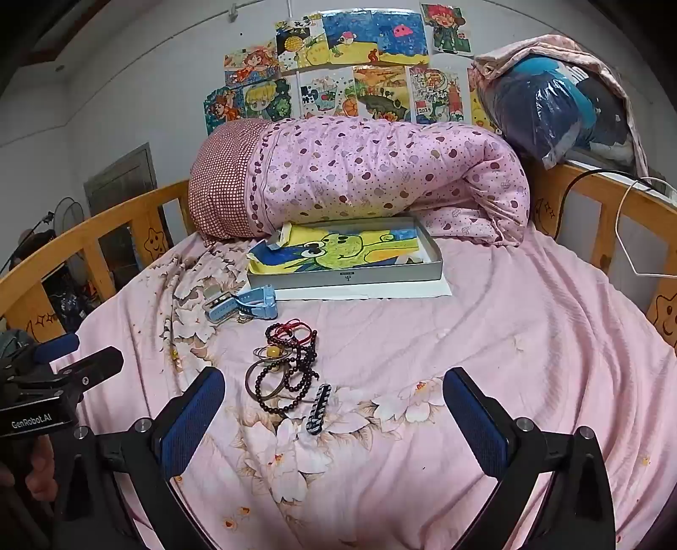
Query: I want to know how far the surface at (345, 89) is from the camera. (in centimetres) Reply in plain English.
Result: The surface at (345, 89) appears at a camera distance of 96.1 cm.
Query: Which of the surface at (370, 453) and the surface at (148, 402) is the camera farther from? Reply in plain English.
Result: For the surface at (370, 453) versus the surface at (148, 402), the deeper object is the surface at (148, 402).
Query: depth from camera for the surface at (405, 502)
(in centimetres) Reply in plain English.
Result: The distance from the camera to the surface at (405, 502) is 14.6 cm.
Query: What is the distance between the camera and the surface at (323, 216)? (in centimetres) Reply in plain English.
Result: Relative to the camera, the surface at (323, 216) sits at a depth of 60.2 cm.
Query: Is the surface at (381, 102) out past 80 cm from the camera? Yes or no?
Result: yes
Query: What's the depth to the surface at (531, 217)? (in centimetres) Reply in plain English.
Result: The distance between the camera and the surface at (531, 217) comes out to 52.8 cm.
Query: Estimate how far the surface at (148, 402) lies from the surface at (381, 102) in the physical scene. (in centimetres) Reply in plain English.
Result: The distance separating the surface at (381, 102) and the surface at (148, 402) is roughly 136.8 cm.
